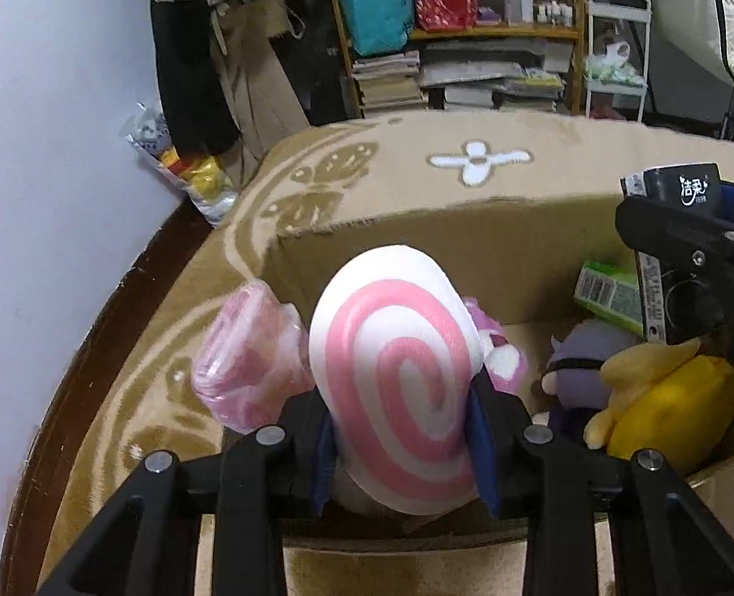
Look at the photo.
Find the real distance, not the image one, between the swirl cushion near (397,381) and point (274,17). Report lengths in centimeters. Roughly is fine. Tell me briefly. Approximately 111 centimetres.
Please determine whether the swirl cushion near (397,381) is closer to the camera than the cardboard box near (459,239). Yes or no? yes
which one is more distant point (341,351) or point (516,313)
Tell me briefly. Farther: point (516,313)
